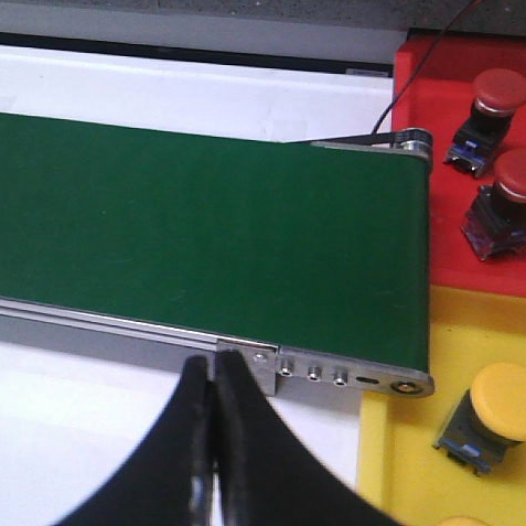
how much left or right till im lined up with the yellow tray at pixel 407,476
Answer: My estimate is 4.3 inches to the right.
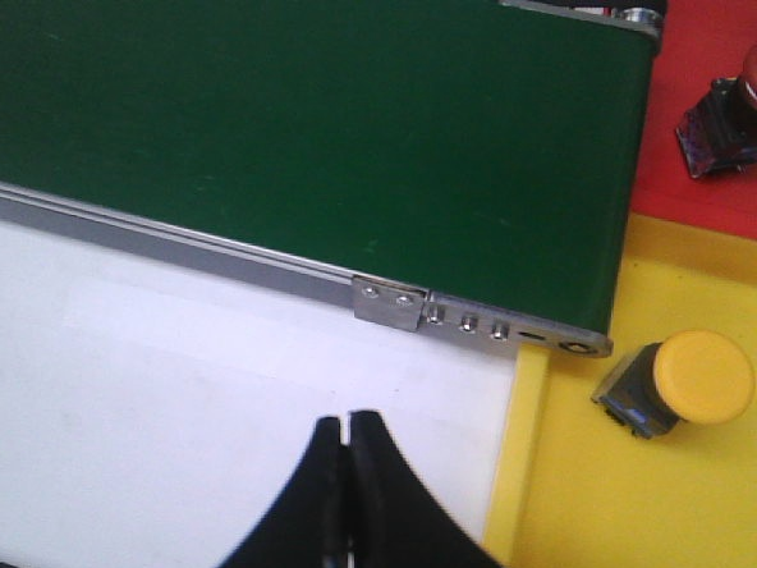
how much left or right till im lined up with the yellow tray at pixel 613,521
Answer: My estimate is 4.9 inches to the right.
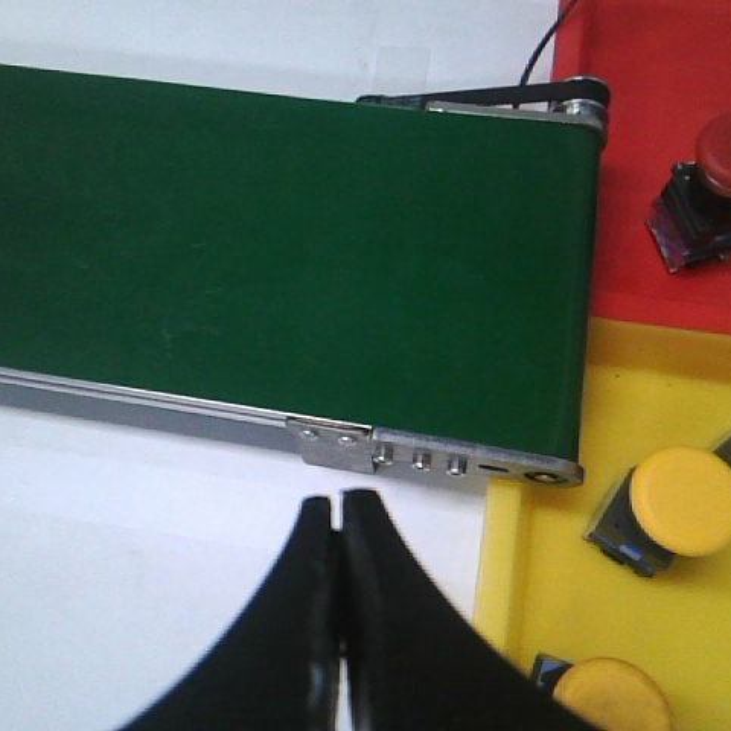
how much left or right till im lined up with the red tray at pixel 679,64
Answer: My estimate is 7.3 inches to the right.
